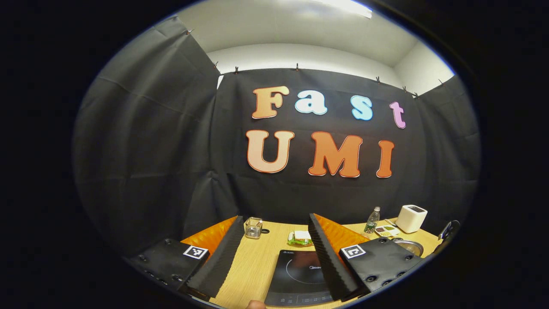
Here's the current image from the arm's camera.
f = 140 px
Query: i need the depth for the surface at (350, 98)
Measure in m.
Result: approximately 0.825 m
Query: Let me know the depth of the surface at (302, 249). Measure in m.
Result: approximately 0.463 m
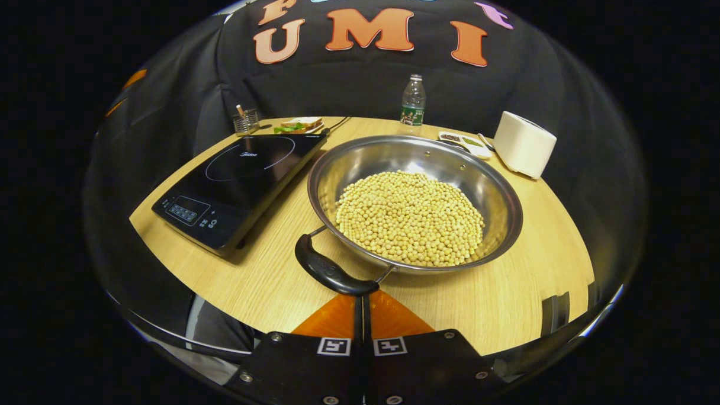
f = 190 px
Query: i need the depth for the surface at (276, 149)
Measure in m.
Result: approximately 0.334 m
Query: Let me know the depth of the surface at (203, 144). Measure in m.
Result: approximately 0.716 m
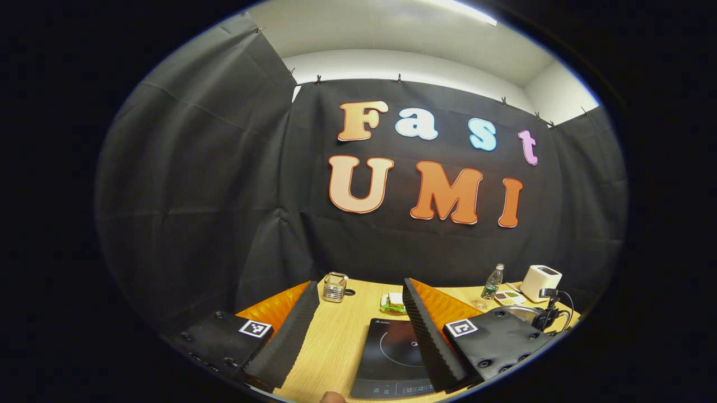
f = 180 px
Query: i need the depth for the surface at (259, 175)
Measure in m.
Result: approximately 0.741 m
Query: Let me know the depth of the surface at (419, 108). Measure in m.
Result: approximately 0.832 m
